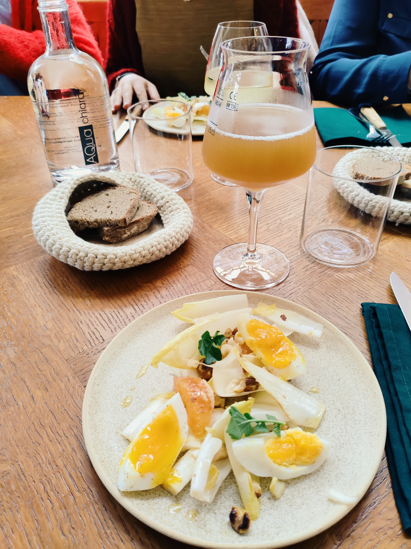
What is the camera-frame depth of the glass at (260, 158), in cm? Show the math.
Edges: (260, 35), (258, 289)
True size across the view: about 21.7 cm
Size in pixels = sqrt((260 - 258)^2 + (289 - 35)^2) = 254 px
Focal length: about 410 px
Distance = focal length * true size / size in pixels = 410 * 21.7 / 254 = 35.0 cm
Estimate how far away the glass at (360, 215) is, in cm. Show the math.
Edges: (363, 146), (329, 265)
True size across the view: about 12.1 cm
Size in pixels = sqrt((363 - 329)^2 + (265 - 146)^2) = 124 px
Distance = focal length * true size / size in pixels = 410 * 12.1 / 124 = 40.0 cm
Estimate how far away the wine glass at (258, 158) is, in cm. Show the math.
Edges: (258, 37), (258, 289)
True size across the view: about 21.6 cm
Size in pixels = 289 - 37 = 252 px
Distance = focal length * true size / size in pixels = 410 * 21.6 / 252 = 35.1 cm
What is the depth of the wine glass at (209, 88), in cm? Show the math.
Edges: (245, 20), (212, 179)
True size across the view: about 20.4 cm
Size in pixels = sqrt((245 - 212)^2 + (179 - 20)^2) = 162 px
Distance = focal length * true size / size in pixels = 410 * 20.4 / 162 = 51.6 cm
